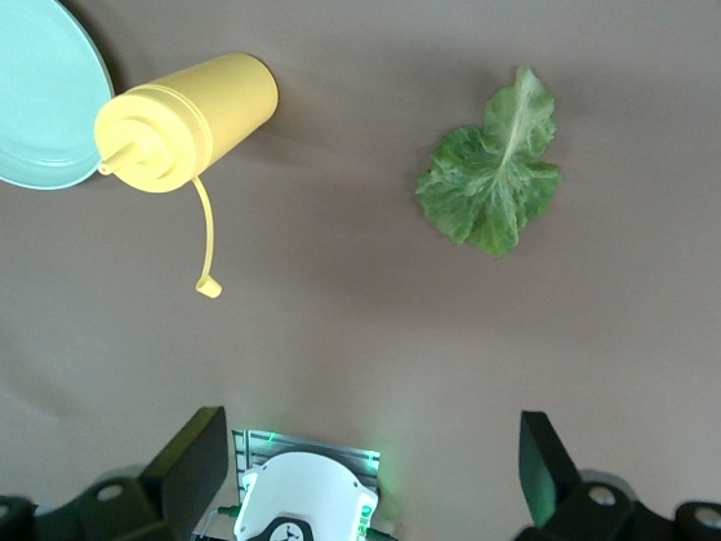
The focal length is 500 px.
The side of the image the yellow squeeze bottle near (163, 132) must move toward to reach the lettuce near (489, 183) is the right.
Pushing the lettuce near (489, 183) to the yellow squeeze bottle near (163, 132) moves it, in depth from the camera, closer
